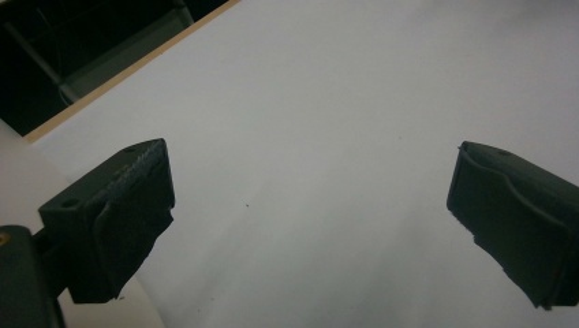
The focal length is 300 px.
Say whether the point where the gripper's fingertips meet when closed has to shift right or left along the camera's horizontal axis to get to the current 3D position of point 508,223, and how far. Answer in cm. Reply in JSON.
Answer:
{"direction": "right", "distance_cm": 4.2}

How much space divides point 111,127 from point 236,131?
15.1 cm

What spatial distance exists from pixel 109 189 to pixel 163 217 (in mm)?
22

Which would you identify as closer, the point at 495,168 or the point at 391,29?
the point at 495,168

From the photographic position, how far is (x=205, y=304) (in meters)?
0.14

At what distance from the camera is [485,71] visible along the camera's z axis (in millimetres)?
198

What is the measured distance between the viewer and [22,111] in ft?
4.03

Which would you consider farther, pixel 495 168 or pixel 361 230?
pixel 361 230

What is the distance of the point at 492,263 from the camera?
0.12m

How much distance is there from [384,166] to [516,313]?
8.5 cm

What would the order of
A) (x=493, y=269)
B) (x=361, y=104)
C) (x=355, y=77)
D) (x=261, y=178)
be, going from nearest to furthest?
(x=493, y=269)
(x=261, y=178)
(x=361, y=104)
(x=355, y=77)

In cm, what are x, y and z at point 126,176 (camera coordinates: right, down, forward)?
(-3.9, 0.3, 7.2)

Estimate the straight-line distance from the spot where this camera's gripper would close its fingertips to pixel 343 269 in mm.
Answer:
48

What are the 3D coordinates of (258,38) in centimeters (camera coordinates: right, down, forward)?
(-3.4, -14.4, 34.2)

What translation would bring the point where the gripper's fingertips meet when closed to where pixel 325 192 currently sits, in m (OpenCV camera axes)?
(0.010, 0.009, 0.053)

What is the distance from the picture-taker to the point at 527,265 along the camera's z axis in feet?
0.22

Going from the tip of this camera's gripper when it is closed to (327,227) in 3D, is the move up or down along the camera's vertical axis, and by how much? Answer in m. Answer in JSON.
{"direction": "down", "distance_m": 0.026}

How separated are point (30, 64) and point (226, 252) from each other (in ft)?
5.04

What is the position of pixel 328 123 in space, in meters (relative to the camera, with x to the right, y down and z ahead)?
(0.028, -0.028, 0.206)

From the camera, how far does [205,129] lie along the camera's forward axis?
242 millimetres

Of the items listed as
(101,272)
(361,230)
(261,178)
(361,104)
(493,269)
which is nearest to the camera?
(101,272)

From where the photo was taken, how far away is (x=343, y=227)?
147mm

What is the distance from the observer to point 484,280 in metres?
0.12

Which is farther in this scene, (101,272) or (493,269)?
(493,269)

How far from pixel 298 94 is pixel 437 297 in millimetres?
172

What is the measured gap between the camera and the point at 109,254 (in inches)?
2.54

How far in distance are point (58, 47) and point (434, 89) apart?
167.6cm
